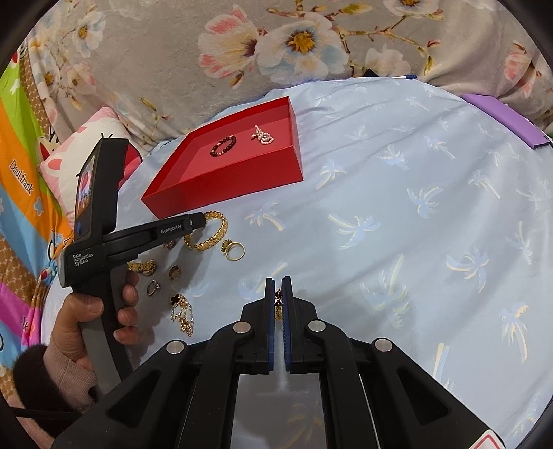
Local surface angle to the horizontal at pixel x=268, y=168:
90 degrees
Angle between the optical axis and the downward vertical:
47 degrees
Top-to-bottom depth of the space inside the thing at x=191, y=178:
0.047 metres
